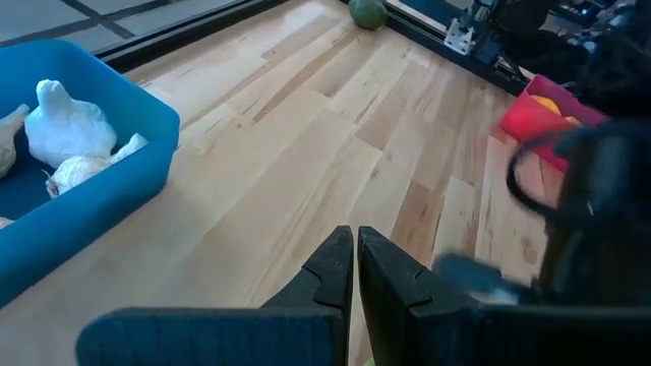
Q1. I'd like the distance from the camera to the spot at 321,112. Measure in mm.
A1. 406

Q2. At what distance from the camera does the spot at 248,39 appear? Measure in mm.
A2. 457

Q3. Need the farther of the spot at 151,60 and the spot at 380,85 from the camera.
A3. spot at 380,85

